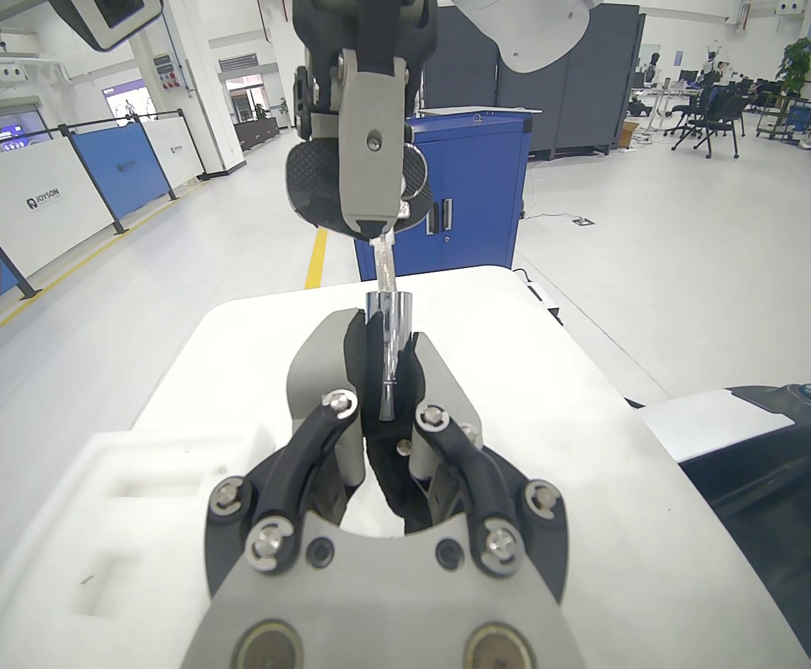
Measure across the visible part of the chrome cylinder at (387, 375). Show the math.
True size ~ 4.8 cm
Endpoints: (386, 420), (389, 292)
Size in the image = sqrt((389 - 386)**2 + (420 - 292)**2) = 128 px
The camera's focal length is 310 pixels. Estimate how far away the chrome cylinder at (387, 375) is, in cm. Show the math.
Distance from the camera = focal length * true size / size in the image = 310 * 4.8 / 128 = 11.6 cm
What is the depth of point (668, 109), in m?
4.692
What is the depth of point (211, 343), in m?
0.505
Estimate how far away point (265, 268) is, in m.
2.199
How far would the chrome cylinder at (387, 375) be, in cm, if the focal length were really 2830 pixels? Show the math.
Distance from the camera = focal length * true size / size in the image = 2830 * 4.8 / 128 = 106.1 cm
